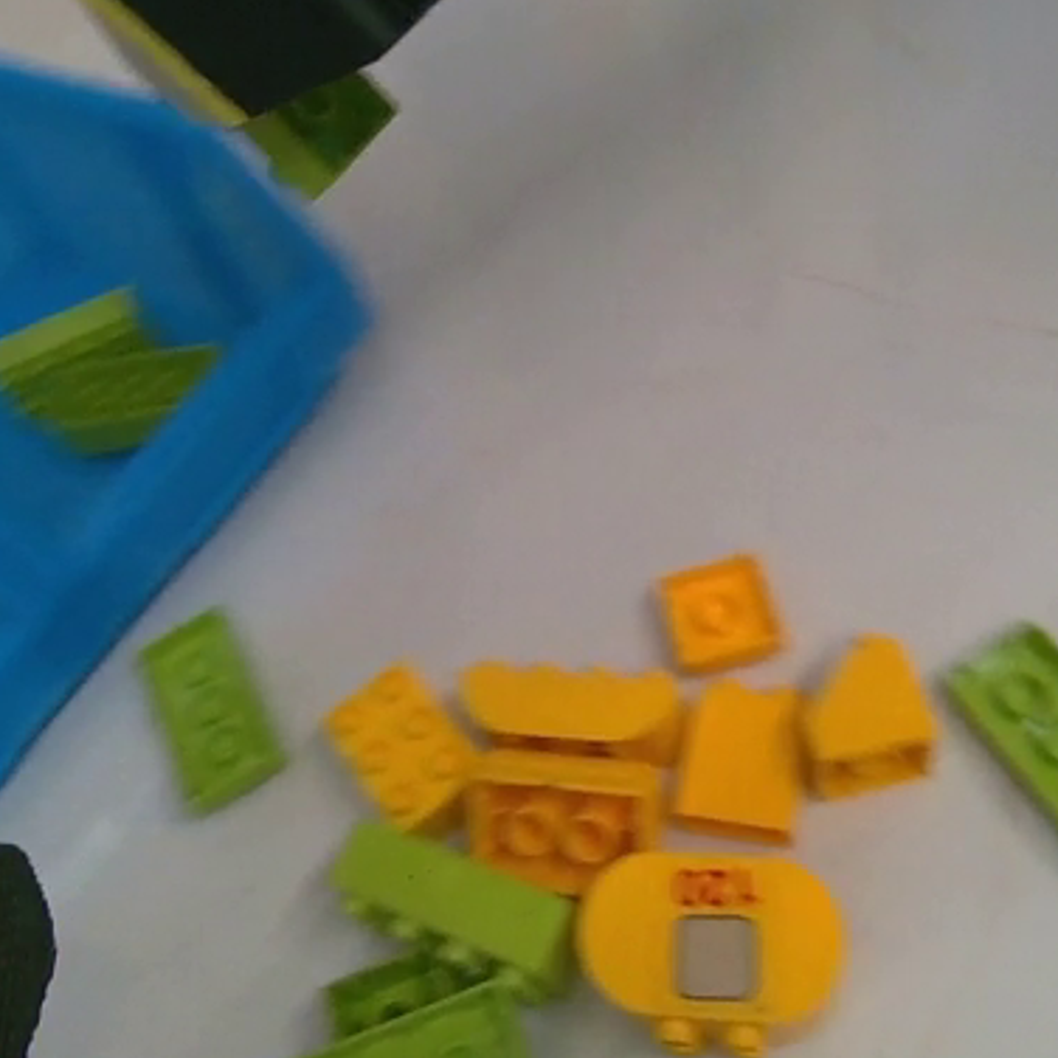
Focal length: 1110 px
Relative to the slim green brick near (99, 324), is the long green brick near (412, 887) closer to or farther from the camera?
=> closer
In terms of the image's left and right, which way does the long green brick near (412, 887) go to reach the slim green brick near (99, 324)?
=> left
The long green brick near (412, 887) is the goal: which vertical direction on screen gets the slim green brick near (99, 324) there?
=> down
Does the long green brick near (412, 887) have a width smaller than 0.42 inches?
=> no
